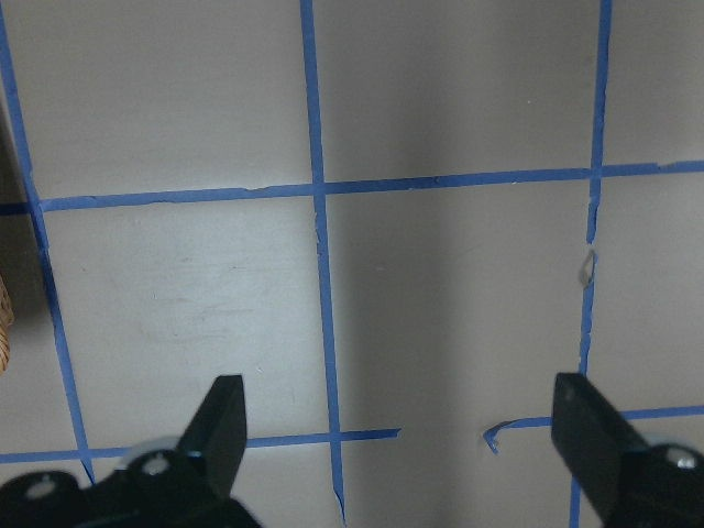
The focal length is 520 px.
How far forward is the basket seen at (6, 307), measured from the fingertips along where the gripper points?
25.7 cm
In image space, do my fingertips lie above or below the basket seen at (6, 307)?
below
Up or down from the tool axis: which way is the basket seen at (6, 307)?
down
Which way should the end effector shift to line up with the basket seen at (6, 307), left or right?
left
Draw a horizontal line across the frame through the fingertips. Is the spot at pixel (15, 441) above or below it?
below
